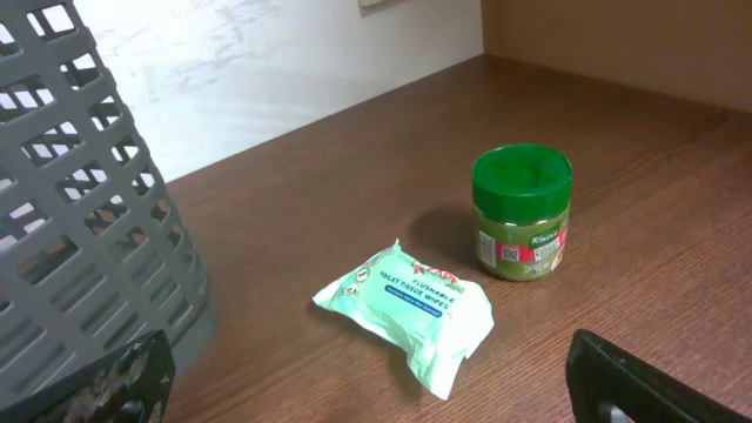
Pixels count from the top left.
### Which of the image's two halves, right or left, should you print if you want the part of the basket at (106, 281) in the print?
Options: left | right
left

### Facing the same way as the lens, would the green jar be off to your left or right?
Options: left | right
right

